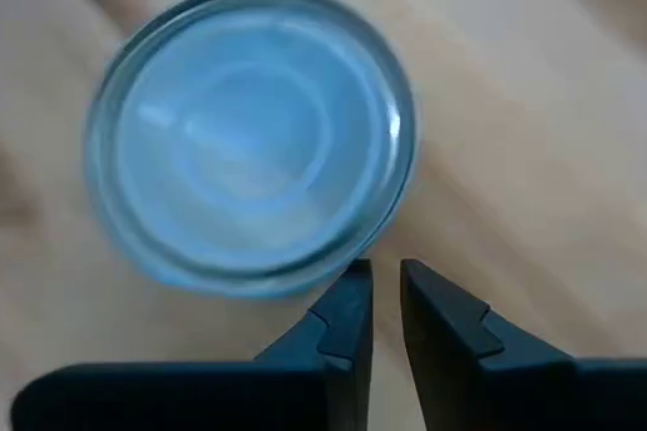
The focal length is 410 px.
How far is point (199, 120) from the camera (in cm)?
11.9
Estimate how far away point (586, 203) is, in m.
0.130
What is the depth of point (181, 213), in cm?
11.3
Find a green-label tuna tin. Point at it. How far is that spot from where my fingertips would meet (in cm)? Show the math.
Where the fingertips would meet: at (388, 276), depth ≈ 10.9 cm
Green-label tuna tin: at (251, 132), depth ≈ 12.1 cm
Forward = object depth − fingertip depth = 12.1 − 10.9 = 1.2 cm
Right of the fingertips ≈ -3.9 cm
Down from the fingertips ≈ -4.1 cm
Total distance = √(forward² + right² + down²) = √(1.2² + (-3.9)² + (-4.1)²) = 5.8 cm
